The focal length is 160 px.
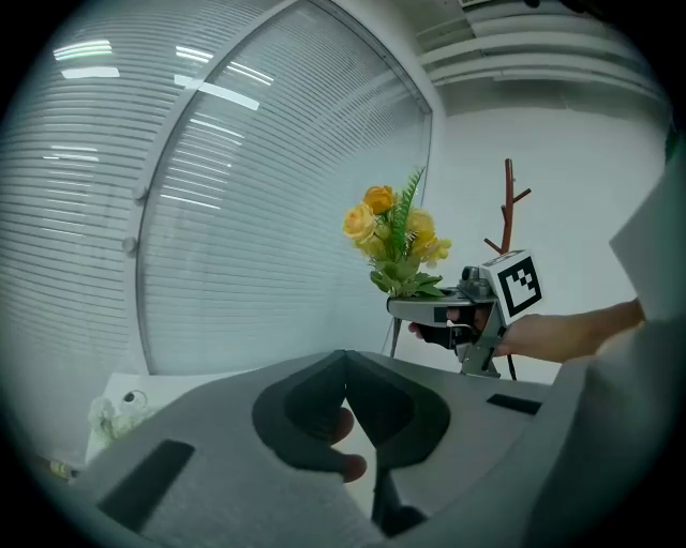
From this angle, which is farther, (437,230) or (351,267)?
(437,230)

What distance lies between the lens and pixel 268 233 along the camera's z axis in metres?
0.389

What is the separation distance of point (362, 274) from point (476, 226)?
0.734m

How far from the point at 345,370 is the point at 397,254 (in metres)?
0.142

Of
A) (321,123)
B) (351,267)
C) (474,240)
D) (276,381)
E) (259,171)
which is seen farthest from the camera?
(474,240)

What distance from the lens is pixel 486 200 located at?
72.3 centimetres

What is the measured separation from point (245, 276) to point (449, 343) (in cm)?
44.0

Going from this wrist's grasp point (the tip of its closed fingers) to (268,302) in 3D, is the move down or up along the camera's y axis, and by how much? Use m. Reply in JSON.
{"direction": "down", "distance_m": 0.032}

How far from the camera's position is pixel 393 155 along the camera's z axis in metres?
0.651

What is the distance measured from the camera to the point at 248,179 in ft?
1.053

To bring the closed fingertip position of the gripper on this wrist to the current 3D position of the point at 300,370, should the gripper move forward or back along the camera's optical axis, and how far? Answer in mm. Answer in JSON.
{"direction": "back", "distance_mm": 36}

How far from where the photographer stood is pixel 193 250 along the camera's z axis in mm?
279

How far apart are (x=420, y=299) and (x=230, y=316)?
432 millimetres

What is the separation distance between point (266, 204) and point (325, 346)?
0.552 m

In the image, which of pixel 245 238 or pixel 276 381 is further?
pixel 245 238

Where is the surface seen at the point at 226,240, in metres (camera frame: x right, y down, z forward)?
(-0.271, -0.075, 0.325)

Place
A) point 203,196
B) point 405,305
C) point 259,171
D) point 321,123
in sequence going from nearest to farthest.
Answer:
1. point 405,305
2. point 203,196
3. point 259,171
4. point 321,123

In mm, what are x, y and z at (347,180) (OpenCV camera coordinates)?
(16, -320, 516)

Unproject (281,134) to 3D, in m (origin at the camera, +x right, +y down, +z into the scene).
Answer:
(-0.163, -0.364, 0.334)

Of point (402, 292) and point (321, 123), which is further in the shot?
point (321, 123)

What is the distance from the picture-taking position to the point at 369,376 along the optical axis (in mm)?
77

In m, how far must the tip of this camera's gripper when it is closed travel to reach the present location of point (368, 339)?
0.813

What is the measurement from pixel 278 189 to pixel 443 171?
3.443 ft

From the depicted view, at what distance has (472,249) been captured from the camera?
2.509 feet

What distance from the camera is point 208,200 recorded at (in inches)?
10.90

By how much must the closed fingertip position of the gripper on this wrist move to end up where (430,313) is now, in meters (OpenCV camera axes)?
(0.089, -0.008, 0.055)

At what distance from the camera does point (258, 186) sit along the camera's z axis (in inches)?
13.50
